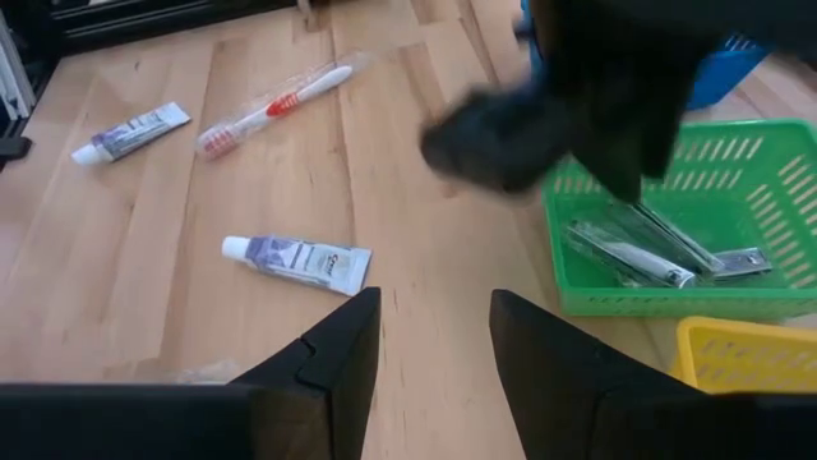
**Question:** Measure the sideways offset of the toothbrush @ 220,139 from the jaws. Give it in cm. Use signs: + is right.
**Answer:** -17.4

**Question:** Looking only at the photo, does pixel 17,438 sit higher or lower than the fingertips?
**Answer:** lower

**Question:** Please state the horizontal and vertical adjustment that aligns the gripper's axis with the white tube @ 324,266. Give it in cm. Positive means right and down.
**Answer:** -6.5, 6.4

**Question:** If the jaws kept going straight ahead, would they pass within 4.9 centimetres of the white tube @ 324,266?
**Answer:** no

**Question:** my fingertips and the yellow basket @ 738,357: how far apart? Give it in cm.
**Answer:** 17.0

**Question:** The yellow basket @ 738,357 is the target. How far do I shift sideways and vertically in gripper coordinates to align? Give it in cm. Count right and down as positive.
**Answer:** 14.4, 6.5

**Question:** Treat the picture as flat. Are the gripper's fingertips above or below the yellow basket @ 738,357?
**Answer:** above

